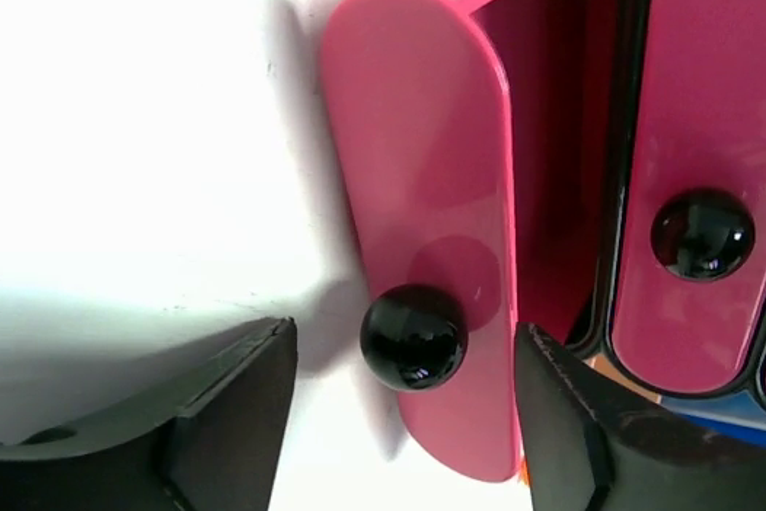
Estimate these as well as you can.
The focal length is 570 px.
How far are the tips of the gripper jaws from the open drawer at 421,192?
Roughly 0.037m.

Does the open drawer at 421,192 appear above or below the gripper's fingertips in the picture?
Above.

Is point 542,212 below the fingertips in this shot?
No.

